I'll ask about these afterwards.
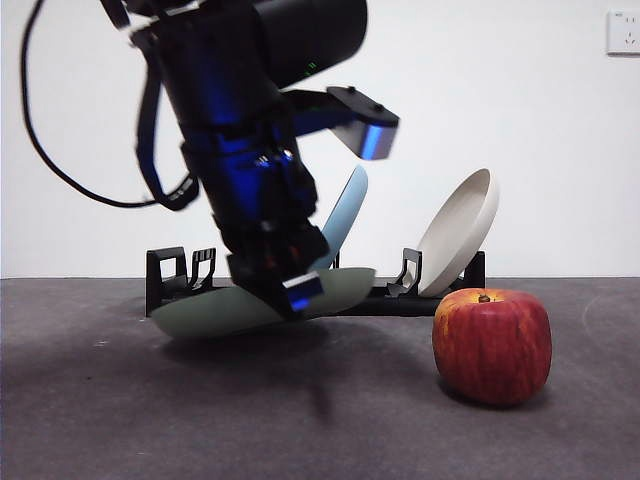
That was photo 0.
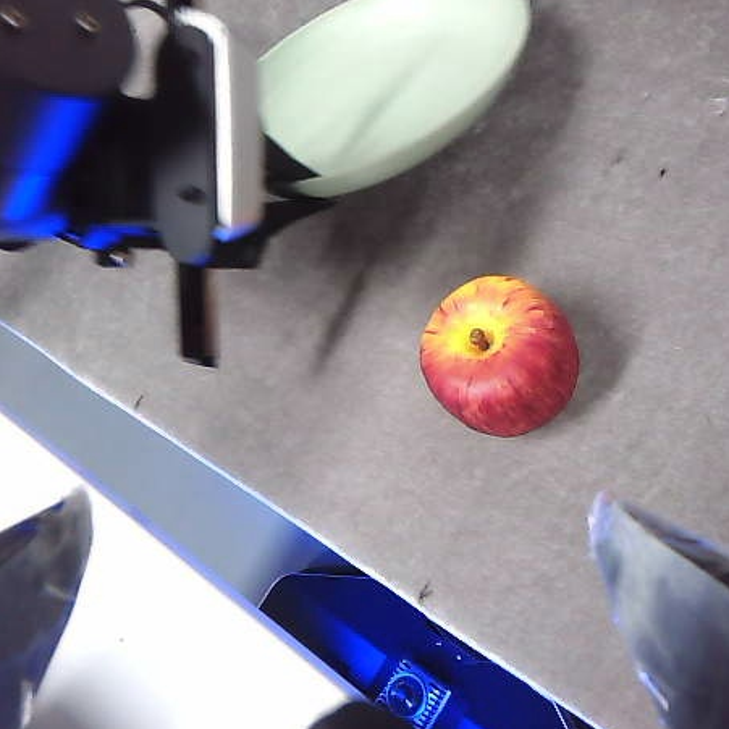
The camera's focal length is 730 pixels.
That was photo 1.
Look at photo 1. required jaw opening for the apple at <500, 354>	7.3 centimeters
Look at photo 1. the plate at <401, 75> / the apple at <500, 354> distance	18.8 centimeters
